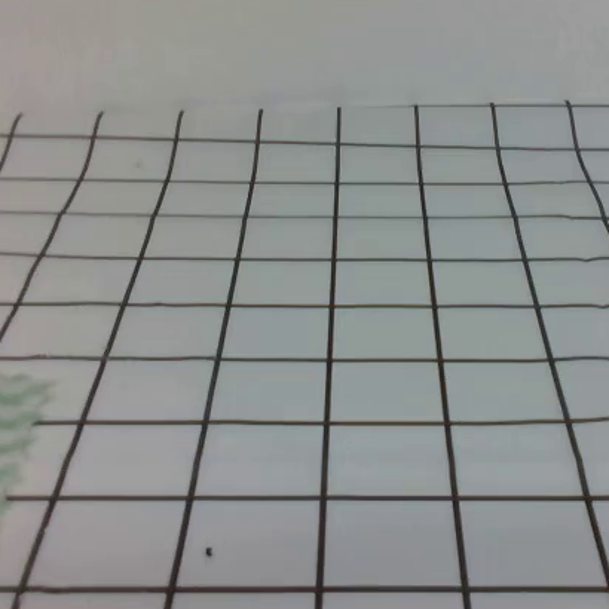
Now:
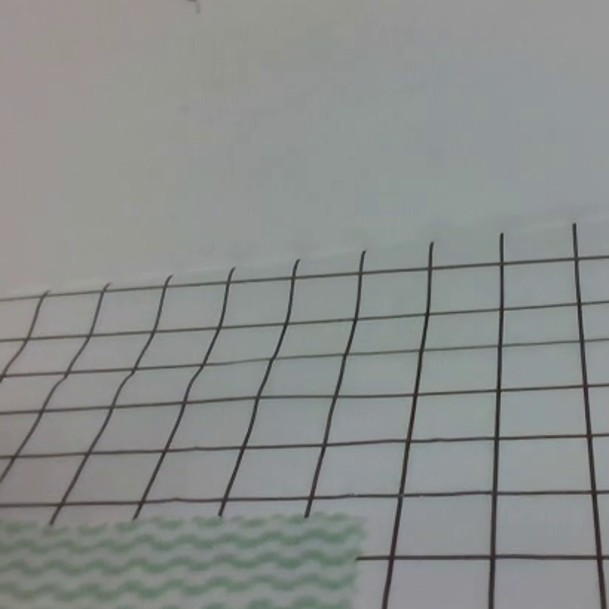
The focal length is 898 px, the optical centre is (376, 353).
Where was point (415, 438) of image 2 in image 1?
[132, 302]
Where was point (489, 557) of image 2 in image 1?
[202, 423]
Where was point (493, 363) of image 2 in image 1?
[237, 233]
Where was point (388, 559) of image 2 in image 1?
[76, 424]
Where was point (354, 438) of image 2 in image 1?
[56, 299]
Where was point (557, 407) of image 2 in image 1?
[302, 278]
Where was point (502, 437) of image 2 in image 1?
[238, 304]
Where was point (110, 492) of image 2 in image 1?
out of view
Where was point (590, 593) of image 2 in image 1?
[313, 458]
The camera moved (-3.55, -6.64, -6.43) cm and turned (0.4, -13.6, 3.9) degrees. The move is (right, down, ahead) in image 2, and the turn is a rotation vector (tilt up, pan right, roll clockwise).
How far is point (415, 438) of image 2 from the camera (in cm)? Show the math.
Match in image 1: (132, 302)
Lens distortion: small
With the camera's turn undone = (132, 302) rotated by (-0.4, 13.6, -3.9) degrees = (348, 319)
Parallax in y = 319 − 438 = -119 px
Pixels from centre = 319 − 353 = -34 px
Depth = (focal length × move down − pixels from centre × move ahead) ÷ parallax = (898 × (-6.64) − (-34) × (-6.43)) ÷ (-119) = (-5962.72 − 218.62) ÷ (-119) = -6181.34 ÷ (-119) = 51.9 cm
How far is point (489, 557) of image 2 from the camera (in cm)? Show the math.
Match in image 1: (202, 423)
Lens distortion: small
With the camera's turn undone = (202, 423) rotated by (-0.4, 13.6, -3.9) degrees = (422, 432)
Parallax in y = 432 − 557 = -125 px
Pixels from centre = 432 − 353 = 79 px
Depth = (focal length × move down − pixels from centre × move ahead) ÷ parallax = (898 × (-6.64) − 79 × (-6.43)) ÷ (-125) = (-5962.72 − (-507.97)) ÷ (-125) = -5454.75 ÷ (-125) = 43.6 cm
